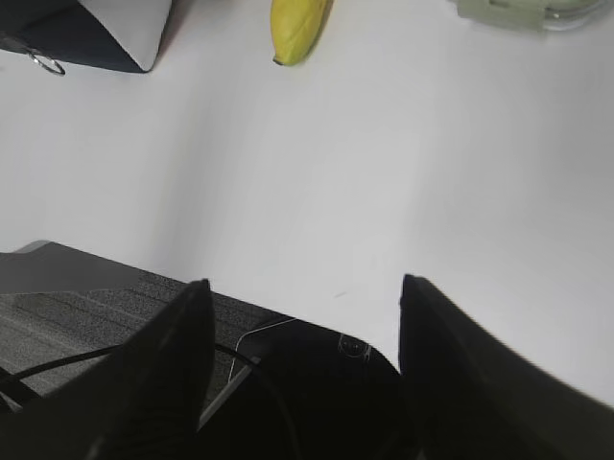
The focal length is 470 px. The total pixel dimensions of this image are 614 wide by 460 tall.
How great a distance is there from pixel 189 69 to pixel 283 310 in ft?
0.71

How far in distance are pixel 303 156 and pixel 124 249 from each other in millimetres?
181

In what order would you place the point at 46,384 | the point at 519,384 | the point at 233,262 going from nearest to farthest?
the point at 519,384 → the point at 233,262 → the point at 46,384

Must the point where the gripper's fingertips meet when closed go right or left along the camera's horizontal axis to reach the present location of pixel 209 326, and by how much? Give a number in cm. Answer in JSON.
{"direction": "left", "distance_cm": 2.3}

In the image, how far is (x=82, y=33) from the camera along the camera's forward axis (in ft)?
1.16

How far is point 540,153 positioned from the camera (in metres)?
0.28

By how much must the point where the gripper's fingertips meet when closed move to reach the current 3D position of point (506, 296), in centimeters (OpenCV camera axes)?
(11.7, 2.4, 15.8)

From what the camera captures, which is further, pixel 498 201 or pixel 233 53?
pixel 233 53

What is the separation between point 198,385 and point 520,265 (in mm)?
227

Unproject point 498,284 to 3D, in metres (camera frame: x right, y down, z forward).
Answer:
(0.112, 0.043, 0.281)

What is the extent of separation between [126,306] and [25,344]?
426mm

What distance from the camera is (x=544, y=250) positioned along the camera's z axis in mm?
273

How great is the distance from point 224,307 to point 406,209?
0.99m

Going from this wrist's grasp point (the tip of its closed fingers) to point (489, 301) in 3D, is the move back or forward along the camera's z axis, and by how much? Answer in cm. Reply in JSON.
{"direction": "forward", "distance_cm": 16.1}

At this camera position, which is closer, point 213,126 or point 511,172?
point 511,172

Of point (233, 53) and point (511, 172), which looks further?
point (233, 53)

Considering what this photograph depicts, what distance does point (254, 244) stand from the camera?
354 millimetres

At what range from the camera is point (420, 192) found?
0.31 metres

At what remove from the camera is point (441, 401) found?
0.298 ft

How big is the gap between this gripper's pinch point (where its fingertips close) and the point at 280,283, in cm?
22.2

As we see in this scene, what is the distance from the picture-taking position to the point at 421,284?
0.11 metres

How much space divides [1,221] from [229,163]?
270 mm

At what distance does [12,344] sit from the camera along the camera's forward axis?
59.58 inches

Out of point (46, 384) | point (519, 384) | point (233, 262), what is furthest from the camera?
point (46, 384)

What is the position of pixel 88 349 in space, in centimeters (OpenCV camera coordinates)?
(-64.1, 39.8, 138.0)

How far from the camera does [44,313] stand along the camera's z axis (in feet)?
4.82

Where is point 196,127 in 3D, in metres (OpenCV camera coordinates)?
(-0.093, -0.070, 0.389)
